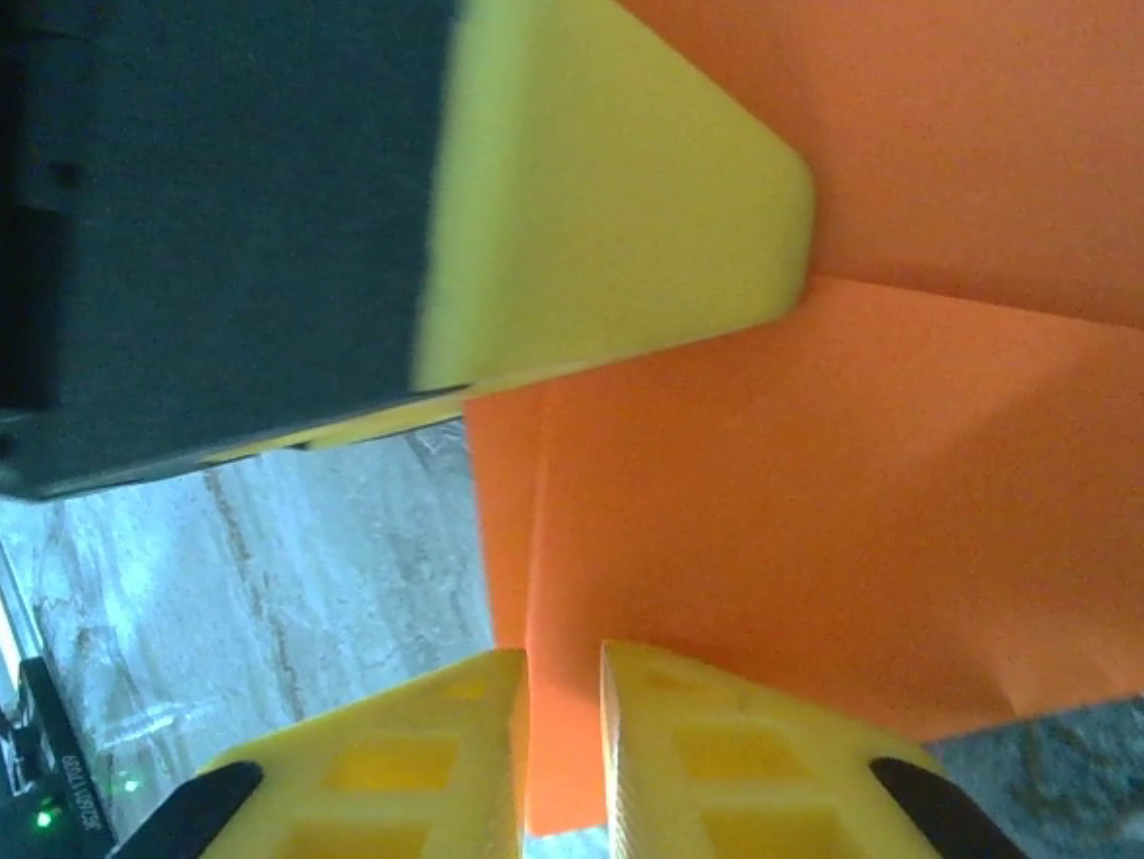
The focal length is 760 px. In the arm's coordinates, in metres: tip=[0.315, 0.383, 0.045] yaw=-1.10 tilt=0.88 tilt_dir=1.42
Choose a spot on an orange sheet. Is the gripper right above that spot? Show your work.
Orange sheet: at (890, 504)
Spot straight below the gripper: (643, 652)
Error right in the image ~ 0.032 m
Error up in the image ~ 0.022 m
Image right, in the arm's axes = (cos(yaw), sin(yaw)) = (cos(-1.10), sin(-1.10)) = (0.454, -0.891)
Image up, in the arm's axes = (-sin(yaw), cos(yaw)) = (0.891, 0.454)
Move = error right * image right + error up * image up = 0.032 * (0.454, -0.891) + 0.022 * (0.891, 0.454) = (0.034, -0.019) m
Target = tip + move = (0.315, 0.383) + (0.034, -0.019) = (0.349, 0.364) m
Distance to move = sqrt(0.034**2 + (-0.019)**2) = 0.039 m
Lined up (within 0.02 m)? 0.039 >= 0.02, so no
